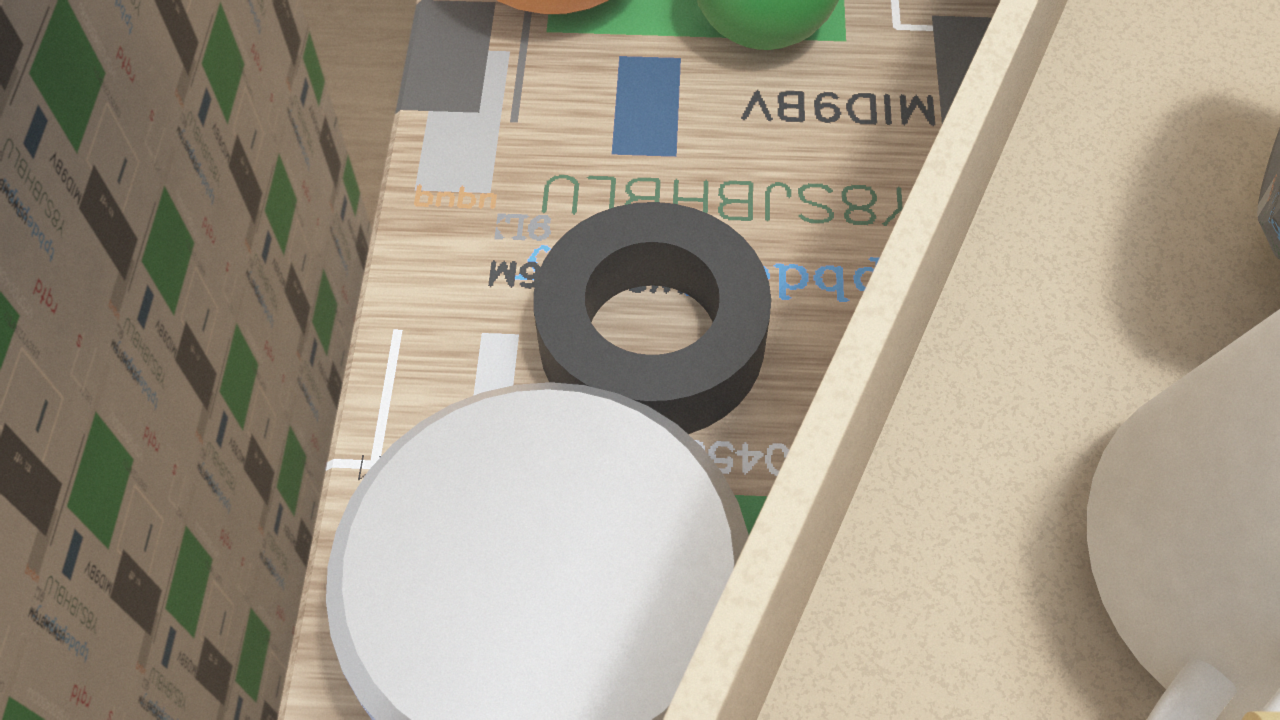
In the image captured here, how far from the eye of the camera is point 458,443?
263 millimetres

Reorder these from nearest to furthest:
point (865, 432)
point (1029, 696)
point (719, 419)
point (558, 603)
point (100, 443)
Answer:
1. point (865, 432)
2. point (558, 603)
3. point (1029, 696)
4. point (719, 419)
5. point (100, 443)

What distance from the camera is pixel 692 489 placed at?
25.7cm

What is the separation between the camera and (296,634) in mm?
280

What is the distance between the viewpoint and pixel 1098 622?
0.904ft

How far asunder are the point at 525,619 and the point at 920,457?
106 mm

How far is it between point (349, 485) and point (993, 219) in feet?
0.580

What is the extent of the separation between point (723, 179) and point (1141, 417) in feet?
0.421

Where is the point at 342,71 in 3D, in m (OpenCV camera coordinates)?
(-0.359, -0.348, 1.532)

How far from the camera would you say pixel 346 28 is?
156.8cm

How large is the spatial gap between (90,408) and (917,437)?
579 millimetres

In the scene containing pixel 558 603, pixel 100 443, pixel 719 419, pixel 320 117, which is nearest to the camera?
pixel 558 603

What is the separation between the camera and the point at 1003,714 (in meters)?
0.266

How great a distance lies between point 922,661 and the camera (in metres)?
0.271

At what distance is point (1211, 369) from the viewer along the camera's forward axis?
0.777ft

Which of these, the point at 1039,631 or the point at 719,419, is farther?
the point at 719,419

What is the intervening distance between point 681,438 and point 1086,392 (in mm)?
107

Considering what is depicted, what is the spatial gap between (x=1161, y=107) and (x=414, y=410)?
0.219 m

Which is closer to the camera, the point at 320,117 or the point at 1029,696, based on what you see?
the point at 1029,696

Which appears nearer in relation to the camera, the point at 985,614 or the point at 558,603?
the point at 558,603

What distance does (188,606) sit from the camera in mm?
894

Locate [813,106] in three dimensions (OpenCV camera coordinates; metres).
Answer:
(0.049, -0.071, 0.355)

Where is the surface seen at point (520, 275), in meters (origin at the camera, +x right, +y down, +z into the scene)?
(-0.031, -0.022, 0.327)
